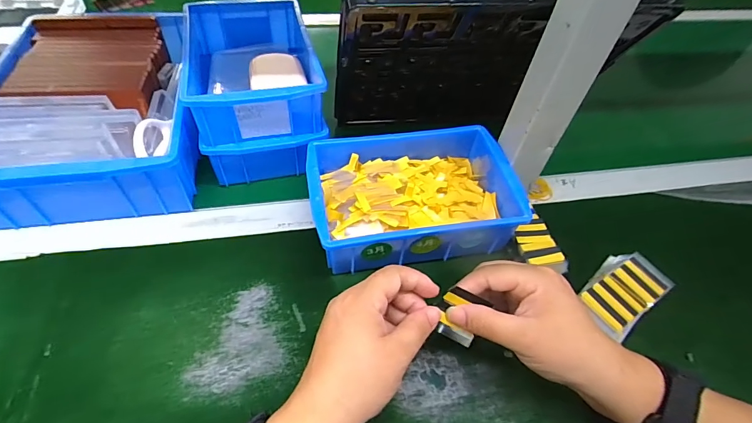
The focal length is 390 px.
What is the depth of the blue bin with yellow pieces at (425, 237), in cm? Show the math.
Endpoints: (311, 215), (523, 185)
Physical size ≈ 22.0 cm
Size in the image = √((523 − 311)² + (215 − 185)²) = 214 px
Depth = focal length × physical size ÷ size in the image = 390 × 22.0 ÷ 214 = 40.1 cm
